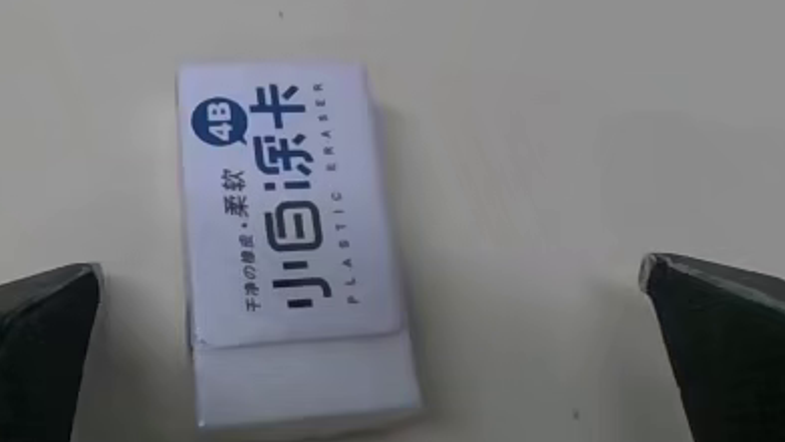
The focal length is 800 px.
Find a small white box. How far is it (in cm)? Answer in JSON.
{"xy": [296, 310], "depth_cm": 10.0}
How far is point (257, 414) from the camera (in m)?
0.096
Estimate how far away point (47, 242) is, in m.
0.112
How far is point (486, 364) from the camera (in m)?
0.111
